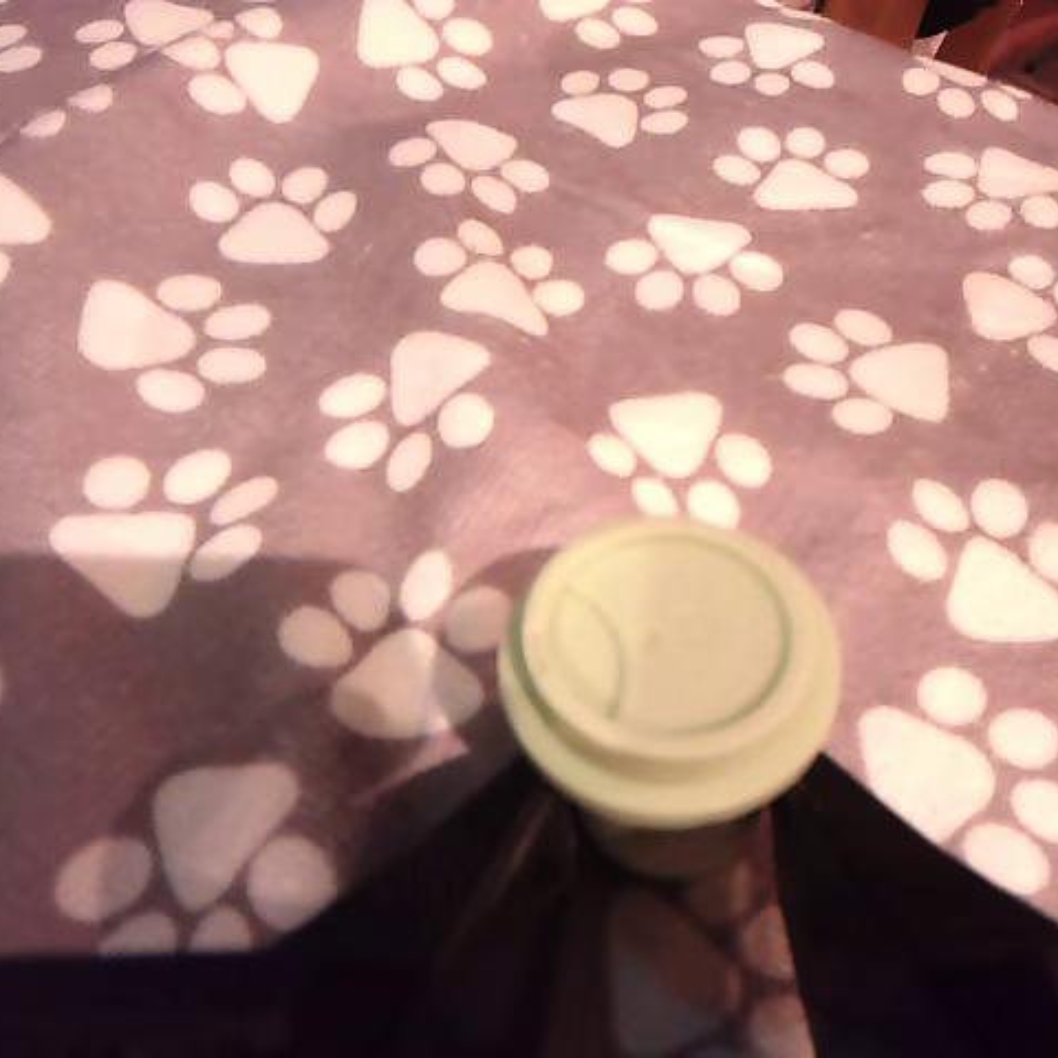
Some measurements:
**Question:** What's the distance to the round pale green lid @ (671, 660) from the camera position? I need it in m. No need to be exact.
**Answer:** 0.10 m.

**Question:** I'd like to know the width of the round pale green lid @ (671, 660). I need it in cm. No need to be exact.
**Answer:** 3 cm.

